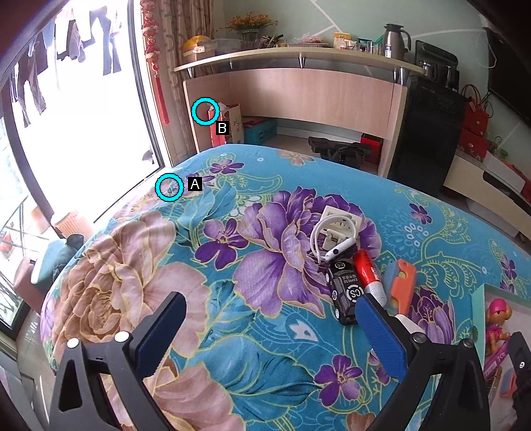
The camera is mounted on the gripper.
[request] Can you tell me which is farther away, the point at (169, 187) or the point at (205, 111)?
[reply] point at (205, 111)
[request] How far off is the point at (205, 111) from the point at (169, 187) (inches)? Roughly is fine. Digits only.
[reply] 46
